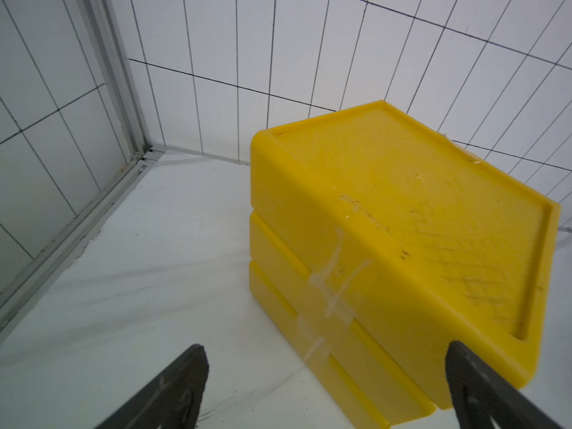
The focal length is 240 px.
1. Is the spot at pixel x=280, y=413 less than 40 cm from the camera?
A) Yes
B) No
A)
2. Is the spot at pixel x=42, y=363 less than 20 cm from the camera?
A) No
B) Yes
A)
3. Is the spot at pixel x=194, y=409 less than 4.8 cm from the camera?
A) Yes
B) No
B)
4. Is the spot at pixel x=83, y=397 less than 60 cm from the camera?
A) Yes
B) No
A)
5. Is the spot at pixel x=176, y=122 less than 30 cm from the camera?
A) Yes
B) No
B)
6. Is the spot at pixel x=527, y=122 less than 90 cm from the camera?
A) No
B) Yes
B)
